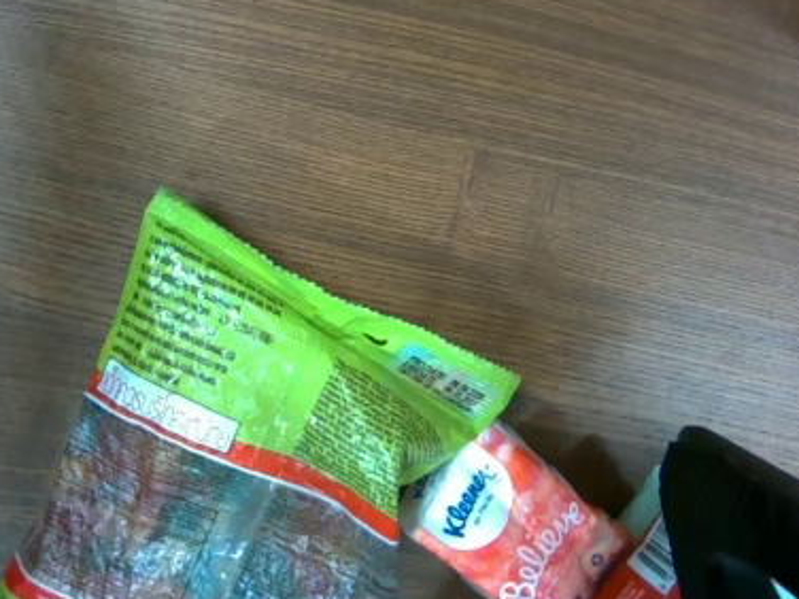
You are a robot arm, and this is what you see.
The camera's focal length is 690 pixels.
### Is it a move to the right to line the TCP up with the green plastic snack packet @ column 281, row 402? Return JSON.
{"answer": false}

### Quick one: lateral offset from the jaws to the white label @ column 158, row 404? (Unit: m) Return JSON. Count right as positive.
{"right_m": -0.053}

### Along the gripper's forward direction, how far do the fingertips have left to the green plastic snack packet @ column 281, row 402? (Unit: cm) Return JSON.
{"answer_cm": 10.3}

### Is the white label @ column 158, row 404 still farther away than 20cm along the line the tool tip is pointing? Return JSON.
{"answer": false}

